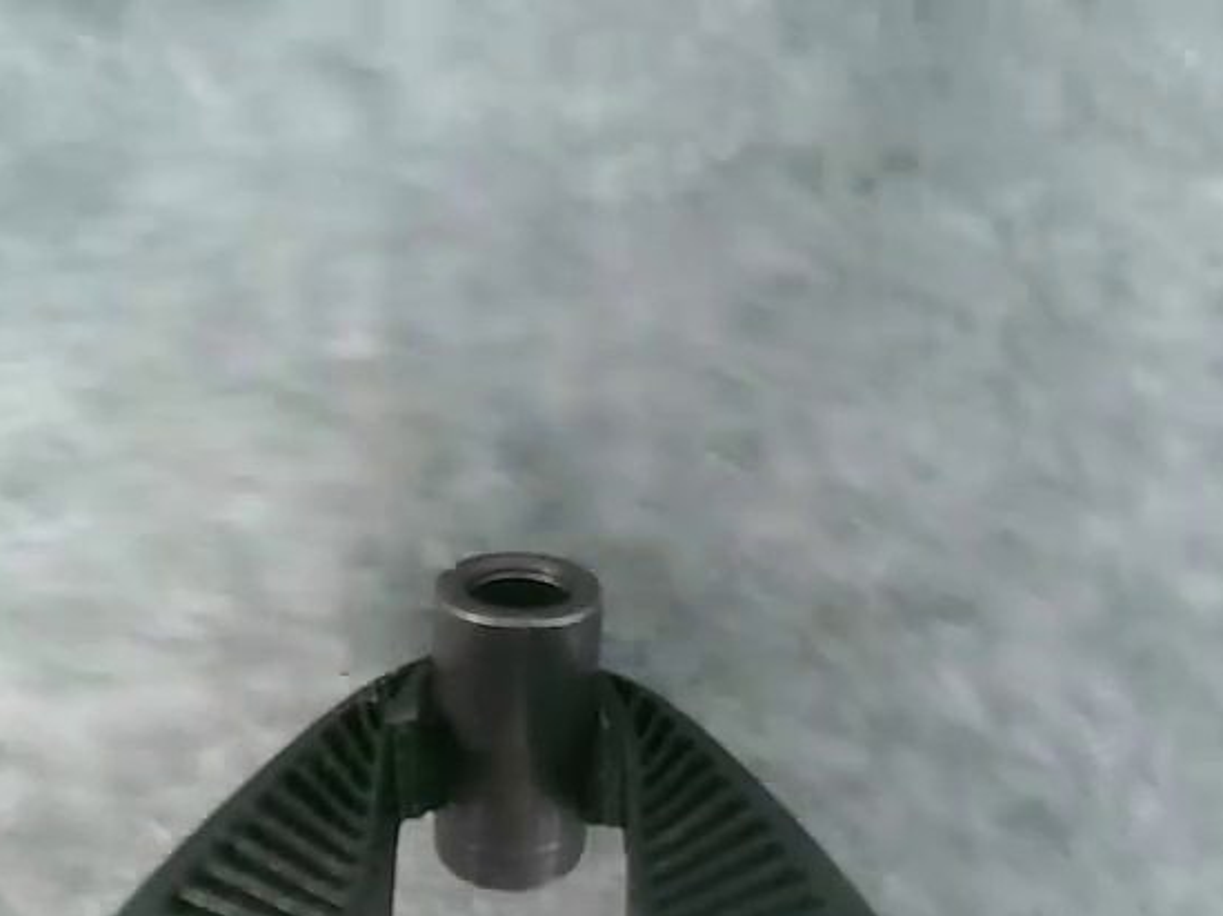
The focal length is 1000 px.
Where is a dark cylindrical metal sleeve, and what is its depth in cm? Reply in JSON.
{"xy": [514, 612], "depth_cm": 10.6}
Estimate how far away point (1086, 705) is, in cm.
13.1
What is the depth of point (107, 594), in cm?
12.9
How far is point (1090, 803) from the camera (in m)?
0.13
